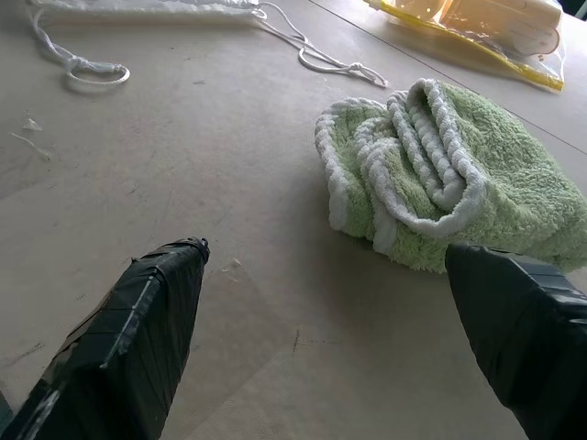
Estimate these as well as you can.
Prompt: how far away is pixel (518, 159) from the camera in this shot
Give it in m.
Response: 0.195 metres

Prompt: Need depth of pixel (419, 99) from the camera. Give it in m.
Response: 0.218 metres

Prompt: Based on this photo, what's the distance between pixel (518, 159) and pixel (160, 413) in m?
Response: 0.208 metres

